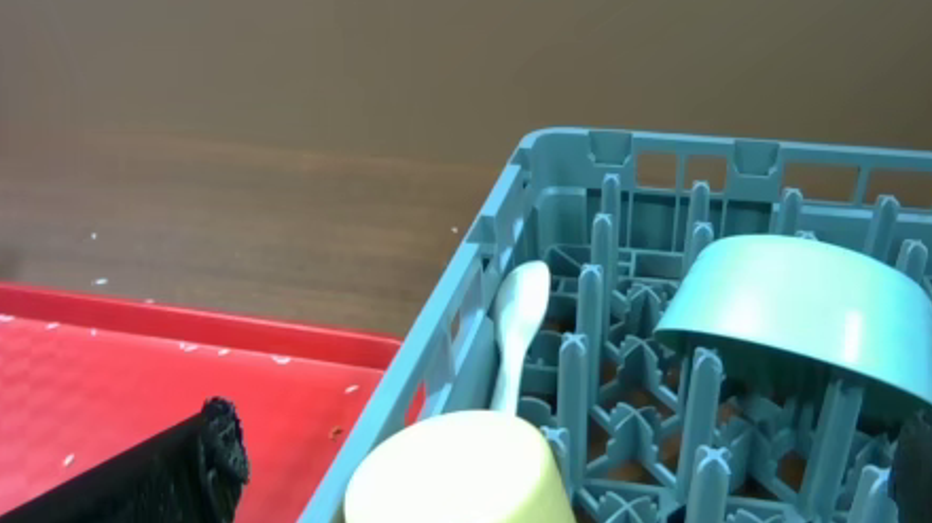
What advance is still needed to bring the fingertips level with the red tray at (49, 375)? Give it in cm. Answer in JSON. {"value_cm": 22.6}
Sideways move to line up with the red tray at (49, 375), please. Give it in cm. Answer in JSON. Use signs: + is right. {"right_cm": -28.8}
